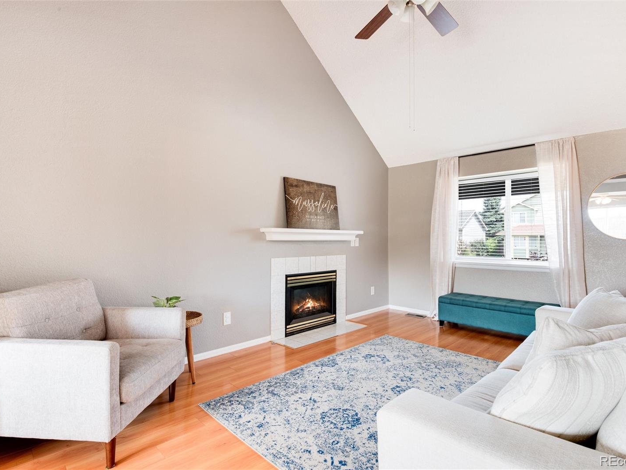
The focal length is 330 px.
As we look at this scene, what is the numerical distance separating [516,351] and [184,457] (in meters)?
2.14

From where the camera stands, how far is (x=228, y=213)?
11.1 feet

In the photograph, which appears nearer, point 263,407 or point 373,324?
point 263,407

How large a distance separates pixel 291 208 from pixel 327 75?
77.4 inches

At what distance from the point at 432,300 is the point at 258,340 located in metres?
2.60

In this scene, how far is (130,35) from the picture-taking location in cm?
274

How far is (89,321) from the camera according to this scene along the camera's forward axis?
2.18 metres

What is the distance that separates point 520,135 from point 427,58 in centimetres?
151

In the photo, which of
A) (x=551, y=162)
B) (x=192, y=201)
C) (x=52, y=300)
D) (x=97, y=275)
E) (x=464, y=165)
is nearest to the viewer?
(x=52, y=300)

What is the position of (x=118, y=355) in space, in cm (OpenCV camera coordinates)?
(-97, 60, 167)

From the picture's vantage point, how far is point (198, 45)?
10.4 feet

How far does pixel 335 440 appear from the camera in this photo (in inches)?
73.9

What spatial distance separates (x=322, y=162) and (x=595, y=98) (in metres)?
2.96

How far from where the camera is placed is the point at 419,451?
100cm

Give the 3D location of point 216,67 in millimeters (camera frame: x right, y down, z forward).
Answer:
(-954, -1662, 3293)

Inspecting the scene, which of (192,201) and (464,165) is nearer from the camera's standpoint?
(192,201)

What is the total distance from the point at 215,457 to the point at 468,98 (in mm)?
4153

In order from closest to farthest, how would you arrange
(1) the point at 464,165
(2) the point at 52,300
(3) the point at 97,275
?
(2) the point at 52,300
(3) the point at 97,275
(1) the point at 464,165

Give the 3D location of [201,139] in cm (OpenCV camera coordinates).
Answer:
(-106, -91, 317)

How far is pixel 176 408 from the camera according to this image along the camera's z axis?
2.29m

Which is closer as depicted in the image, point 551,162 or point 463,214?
point 551,162

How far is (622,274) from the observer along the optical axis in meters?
3.41

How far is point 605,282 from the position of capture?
3503mm
